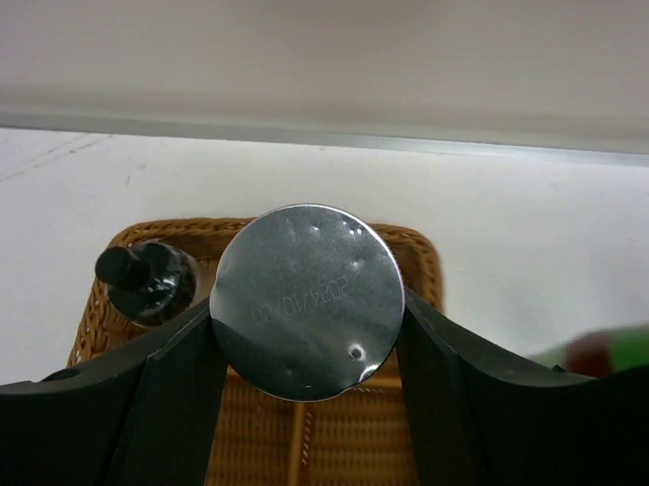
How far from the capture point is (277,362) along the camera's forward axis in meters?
0.114

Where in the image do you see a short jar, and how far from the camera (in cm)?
[306, 300], 11.8 cm

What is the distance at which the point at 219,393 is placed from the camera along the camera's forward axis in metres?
0.127

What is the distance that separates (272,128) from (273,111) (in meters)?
0.019

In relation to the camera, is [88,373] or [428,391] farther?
[428,391]

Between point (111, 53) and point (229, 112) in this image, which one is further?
point (229, 112)

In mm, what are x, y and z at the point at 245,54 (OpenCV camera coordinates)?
(-82, -196, 403)

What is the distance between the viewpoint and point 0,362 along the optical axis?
15.03 inches

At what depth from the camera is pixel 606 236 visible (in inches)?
14.95

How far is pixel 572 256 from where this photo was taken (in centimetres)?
37.4

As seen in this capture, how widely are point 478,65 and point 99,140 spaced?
445mm

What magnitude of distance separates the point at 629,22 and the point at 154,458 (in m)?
0.425

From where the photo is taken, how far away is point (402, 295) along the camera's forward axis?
0.380ft

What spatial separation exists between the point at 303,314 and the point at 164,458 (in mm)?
50

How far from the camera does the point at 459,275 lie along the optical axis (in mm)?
377

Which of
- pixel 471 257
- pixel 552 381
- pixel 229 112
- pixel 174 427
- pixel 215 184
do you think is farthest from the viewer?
pixel 229 112

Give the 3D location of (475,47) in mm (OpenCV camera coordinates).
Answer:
(134, -181, 357)

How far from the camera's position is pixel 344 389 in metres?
0.111
